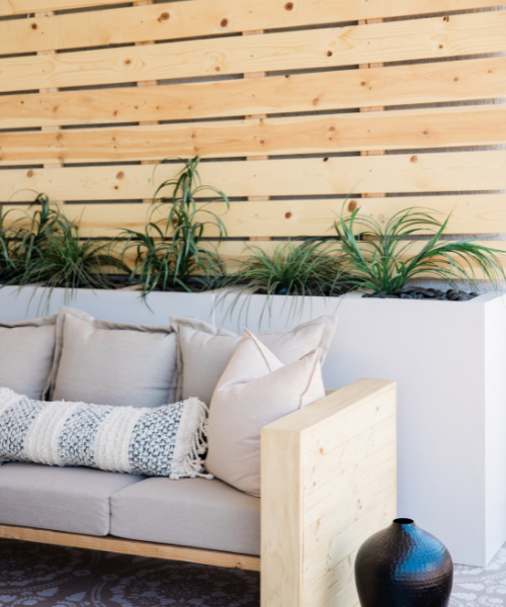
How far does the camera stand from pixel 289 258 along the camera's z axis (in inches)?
124

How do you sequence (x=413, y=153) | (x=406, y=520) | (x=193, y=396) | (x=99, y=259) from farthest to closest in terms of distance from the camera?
1. (x=99, y=259)
2. (x=413, y=153)
3. (x=193, y=396)
4. (x=406, y=520)

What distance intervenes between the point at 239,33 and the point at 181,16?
30 centimetres

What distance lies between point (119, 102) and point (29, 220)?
2.77 feet

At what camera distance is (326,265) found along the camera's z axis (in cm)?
318

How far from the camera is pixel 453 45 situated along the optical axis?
2.96 meters

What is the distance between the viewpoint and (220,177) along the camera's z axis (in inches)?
135

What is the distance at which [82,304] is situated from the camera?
3.35m

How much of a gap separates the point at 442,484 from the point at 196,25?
7.74 feet

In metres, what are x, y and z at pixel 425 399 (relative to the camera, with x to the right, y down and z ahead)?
(0.67, 0.37, 2.74)

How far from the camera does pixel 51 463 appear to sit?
2.50 m

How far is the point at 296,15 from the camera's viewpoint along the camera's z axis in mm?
3203

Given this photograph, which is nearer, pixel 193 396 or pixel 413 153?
pixel 193 396

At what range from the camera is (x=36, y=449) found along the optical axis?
248cm

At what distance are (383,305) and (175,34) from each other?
1.71 meters

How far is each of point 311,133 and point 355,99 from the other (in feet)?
0.81

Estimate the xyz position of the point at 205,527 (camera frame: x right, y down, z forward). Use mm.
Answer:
(-142, 676, 2119)

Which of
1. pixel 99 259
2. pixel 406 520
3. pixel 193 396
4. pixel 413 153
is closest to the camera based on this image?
pixel 406 520

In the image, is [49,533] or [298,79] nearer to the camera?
[49,533]

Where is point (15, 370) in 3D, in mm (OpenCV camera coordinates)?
(-967, 274, 2865)

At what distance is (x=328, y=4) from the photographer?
3143mm

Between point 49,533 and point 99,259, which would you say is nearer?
point 49,533

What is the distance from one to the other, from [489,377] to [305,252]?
1.00 m
